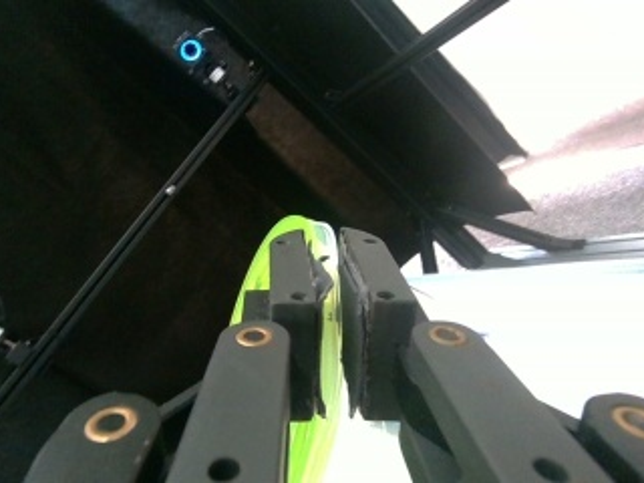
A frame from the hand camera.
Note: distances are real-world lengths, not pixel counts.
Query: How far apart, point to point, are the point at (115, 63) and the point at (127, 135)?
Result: ~191mm
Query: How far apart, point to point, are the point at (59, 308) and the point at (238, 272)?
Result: ~478mm
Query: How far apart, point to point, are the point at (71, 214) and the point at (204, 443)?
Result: ~1164mm
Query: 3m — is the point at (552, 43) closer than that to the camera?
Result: Yes
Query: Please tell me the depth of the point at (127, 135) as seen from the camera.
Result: ~1115mm
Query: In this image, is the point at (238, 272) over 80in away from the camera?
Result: No
